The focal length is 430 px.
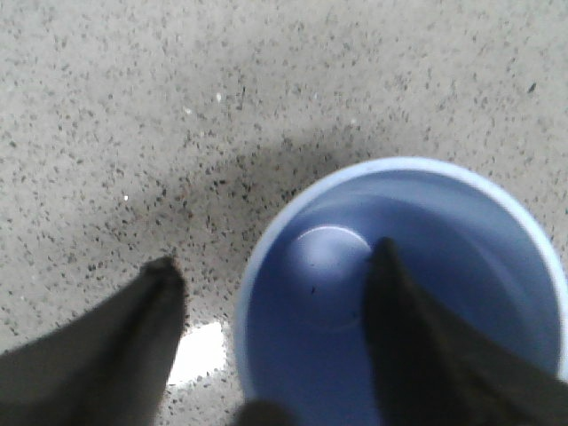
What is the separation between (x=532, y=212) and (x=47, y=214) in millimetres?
229

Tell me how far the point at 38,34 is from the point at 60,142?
0.05 m

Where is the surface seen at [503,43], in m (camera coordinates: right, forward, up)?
(0.110, 0.220, 0.075)

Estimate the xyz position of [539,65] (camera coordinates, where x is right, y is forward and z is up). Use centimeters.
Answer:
(12.8, 22.0, 6.4)

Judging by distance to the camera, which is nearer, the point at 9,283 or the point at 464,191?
the point at 464,191

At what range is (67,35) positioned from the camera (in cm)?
20.6

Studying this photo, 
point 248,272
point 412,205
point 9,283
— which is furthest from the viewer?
point 9,283

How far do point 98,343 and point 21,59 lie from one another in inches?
7.04

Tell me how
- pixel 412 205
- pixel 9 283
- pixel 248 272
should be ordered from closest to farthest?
pixel 248 272 → pixel 412 205 → pixel 9 283

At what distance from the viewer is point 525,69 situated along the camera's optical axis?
220 mm

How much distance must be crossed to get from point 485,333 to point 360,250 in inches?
3.14

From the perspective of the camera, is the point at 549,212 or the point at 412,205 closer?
the point at 412,205

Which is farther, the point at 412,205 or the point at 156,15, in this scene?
the point at 156,15

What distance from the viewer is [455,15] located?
21.9 centimetres

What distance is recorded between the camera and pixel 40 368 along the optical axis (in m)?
0.07

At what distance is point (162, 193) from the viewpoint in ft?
0.67

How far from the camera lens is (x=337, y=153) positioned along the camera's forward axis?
21.0 centimetres

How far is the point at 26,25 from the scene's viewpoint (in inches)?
8.06

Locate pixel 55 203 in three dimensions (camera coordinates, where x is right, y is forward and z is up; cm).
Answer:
(-10.4, 20.0, -0.5)

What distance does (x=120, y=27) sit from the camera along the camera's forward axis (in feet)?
0.68

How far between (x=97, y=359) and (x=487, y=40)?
0.22 meters

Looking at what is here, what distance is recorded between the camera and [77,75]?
0.20 metres

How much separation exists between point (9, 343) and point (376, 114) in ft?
0.65
